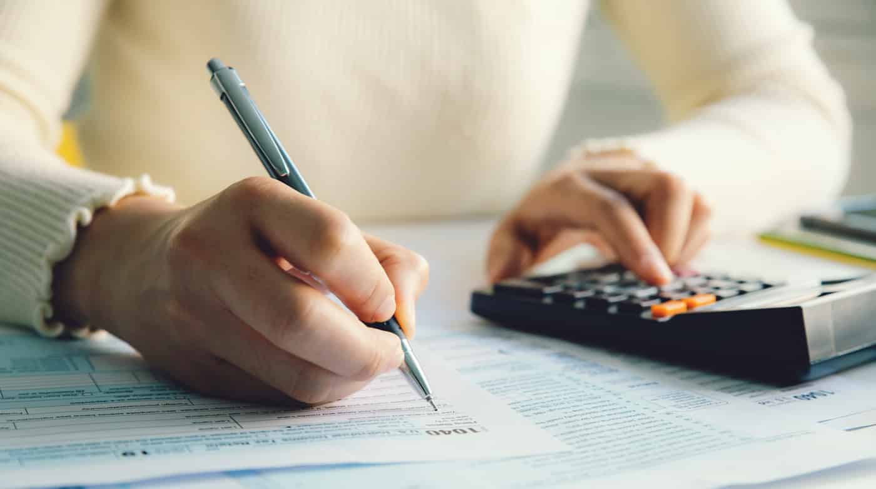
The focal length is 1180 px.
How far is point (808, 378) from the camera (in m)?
0.380
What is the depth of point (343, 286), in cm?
33.6
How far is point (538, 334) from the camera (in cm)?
45.3
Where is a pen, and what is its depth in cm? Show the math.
Location: (291, 179)
Edges: (209, 60), (435, 409)
Size in the image = sqrt((435 - 209)^2 + (409 - 60)^2) = 416 px
True size ≈ 13.2 cm
Depth = focal length * true size / size in the image = 1180 * 13.2 / 416 = 37.4 cm
